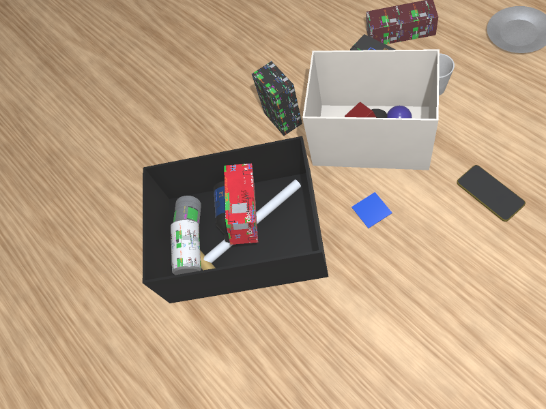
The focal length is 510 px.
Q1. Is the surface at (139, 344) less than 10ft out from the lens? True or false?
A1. true

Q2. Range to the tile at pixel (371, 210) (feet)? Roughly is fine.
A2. 4ft

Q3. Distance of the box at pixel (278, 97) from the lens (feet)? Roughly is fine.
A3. 4ft

